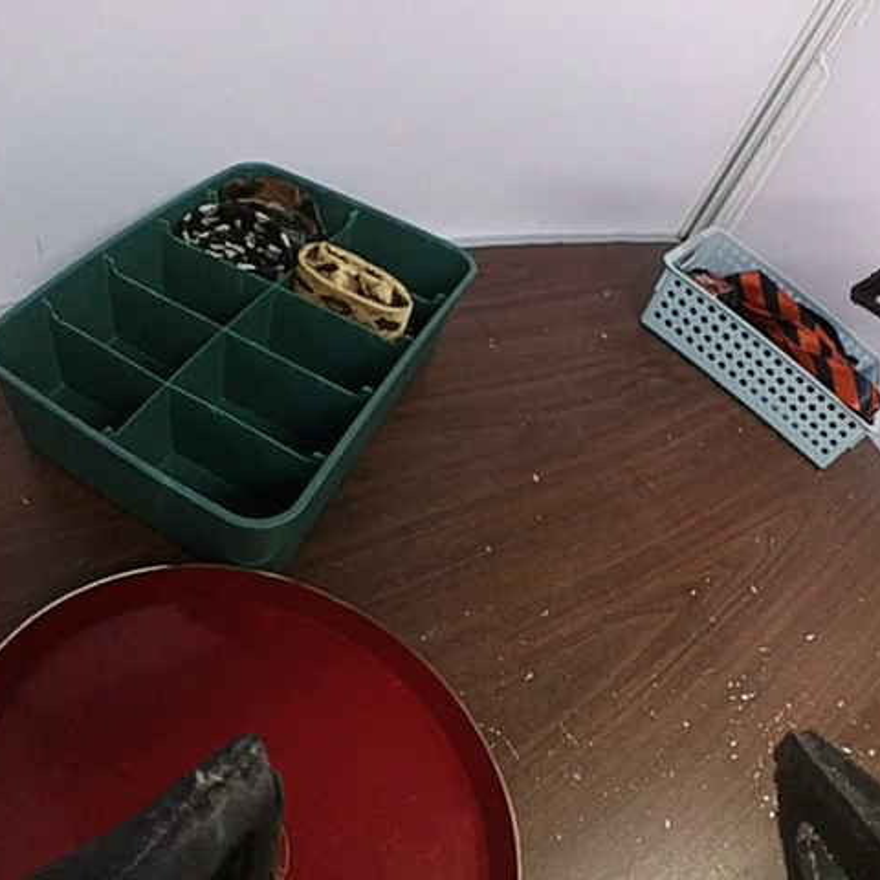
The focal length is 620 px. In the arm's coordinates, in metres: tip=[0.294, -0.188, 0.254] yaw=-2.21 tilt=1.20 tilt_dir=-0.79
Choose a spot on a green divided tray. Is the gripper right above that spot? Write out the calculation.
Green divided tray: at (176, 413)
Going straight down, the gripper lands at: (362, 860)
Error right in the image ≈ -0.156 m
Error up in the image ≈ 0.217 m
Image right, in the arm's axes = (cos(yaw), sin(yaw)) = (cos(-2.21), sin(-2.21)) = (-0.597, -0.803)
Image up, in the arm's axes = (-sin(yaw), cos(yaw)) = (0.803, -0.597)
Move = error right · image right + error up · image up = -0.156 · (-0.597, -0.803) + 0.217 · (0.803, -0.597) = (0.267, -0.004) m
New position = tip + move = (0.294, -0.188) + (0.267, -0.004) = (0.561, -0.192) m
Distance to move = √(0.267² + (-0.004)²) = 0.267 m
Lined up (within 0.02 m)? 0.267 ≥ 0.02, so no
